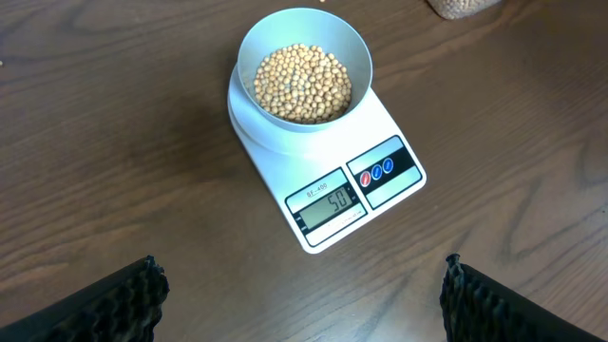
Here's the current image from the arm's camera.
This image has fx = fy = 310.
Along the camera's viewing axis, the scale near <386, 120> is 33.0 centimetres out.
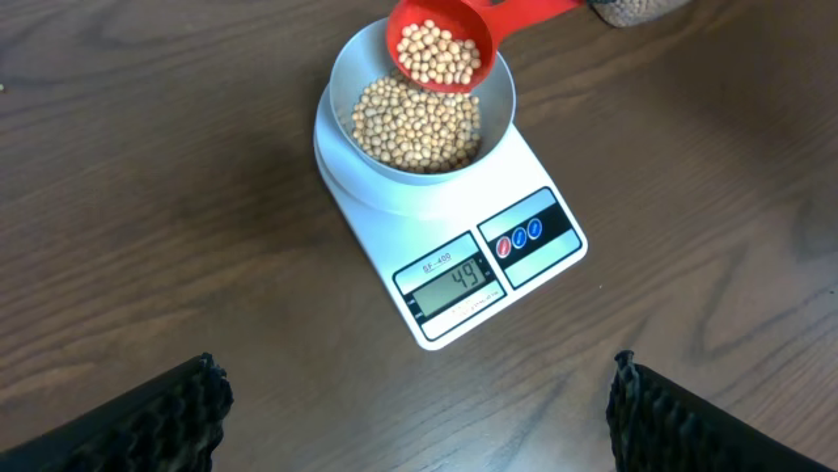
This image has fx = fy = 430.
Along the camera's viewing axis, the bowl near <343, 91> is 28.3 centimetres out.
